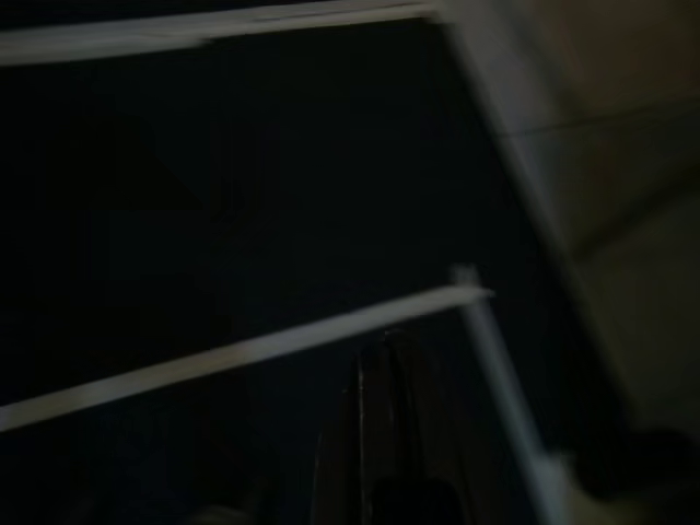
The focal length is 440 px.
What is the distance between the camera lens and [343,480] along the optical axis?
0.260 ft

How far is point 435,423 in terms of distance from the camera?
0.251 ft

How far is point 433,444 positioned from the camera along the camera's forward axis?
0.07 m

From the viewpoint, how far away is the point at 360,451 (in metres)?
0.08

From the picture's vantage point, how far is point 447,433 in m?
0.07

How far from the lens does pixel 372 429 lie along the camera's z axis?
83 mm

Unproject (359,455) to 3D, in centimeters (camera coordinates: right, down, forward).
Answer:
(0.1, 3.7, 8.1)

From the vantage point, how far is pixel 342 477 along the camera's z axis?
80mm

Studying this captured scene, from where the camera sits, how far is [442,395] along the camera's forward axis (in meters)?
0.08

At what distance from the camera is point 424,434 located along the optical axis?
7.5 centimetres
